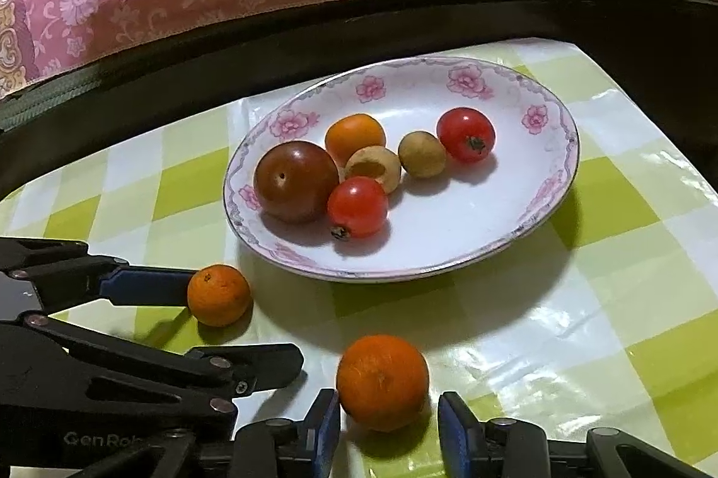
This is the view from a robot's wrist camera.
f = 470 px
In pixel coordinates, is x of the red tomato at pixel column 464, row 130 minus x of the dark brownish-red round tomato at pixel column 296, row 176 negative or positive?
positive

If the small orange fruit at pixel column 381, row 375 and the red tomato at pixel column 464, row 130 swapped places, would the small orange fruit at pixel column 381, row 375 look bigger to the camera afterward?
no

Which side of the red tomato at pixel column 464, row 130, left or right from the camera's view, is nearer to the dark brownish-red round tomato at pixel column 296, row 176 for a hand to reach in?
left

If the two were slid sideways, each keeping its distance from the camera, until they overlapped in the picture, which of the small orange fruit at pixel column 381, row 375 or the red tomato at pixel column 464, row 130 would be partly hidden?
the red tomato

